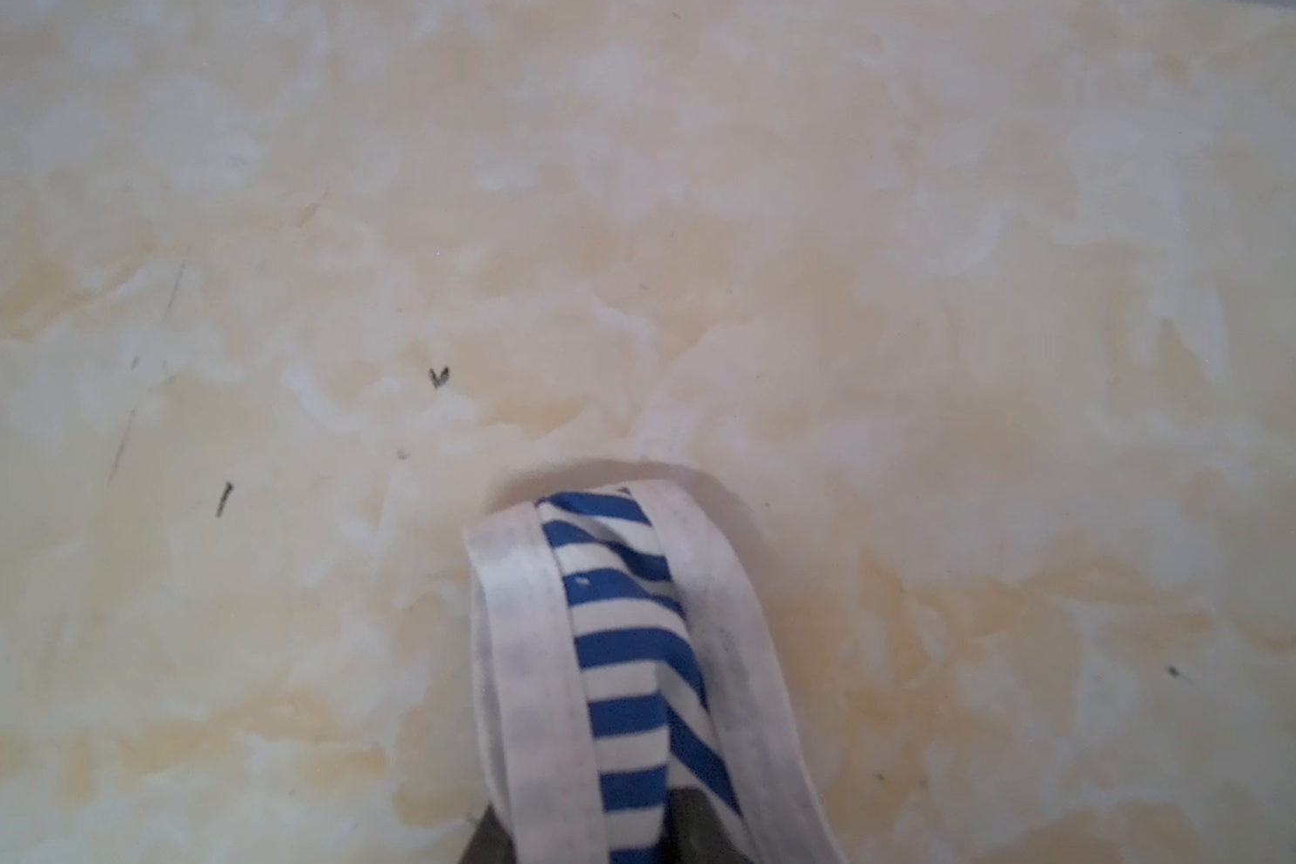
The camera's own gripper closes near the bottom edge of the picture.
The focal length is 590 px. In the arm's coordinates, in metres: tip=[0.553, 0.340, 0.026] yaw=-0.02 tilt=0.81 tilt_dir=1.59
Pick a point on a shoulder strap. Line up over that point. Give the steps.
Shoulder strap: pixel (602, 687)
Going straight down, the gripper lands at: (590, 849)
Offset right in the picture ≈ 0.003 m
Offset up in the picture ≈ 0.023 m
Picture right, in the arm's axes = (cos(yaw), sin(yaw)) = (cos(-0.02), sin(-0.02)) = (1.000, -0.020)
Picture up, in the arm's axes = (-sin(yaw), cos(yaw)) = (0.020, 1.000)
Move = offset right × picture right + offset up × picture up = 0.003 × (1.000, -0.020) + 0.023 × (0.020, 1.000) = (0.003, 0.023) m
Target = tip + move = (0.553, 0.340) + (0.003, 0.023) = (0.556, 0.363) m
Distance to move = √(0.003² + 0.023²) = 0.023 m
Lined up to begin with (within 0.02 m)? 0.023 ≥ 0.02, so no
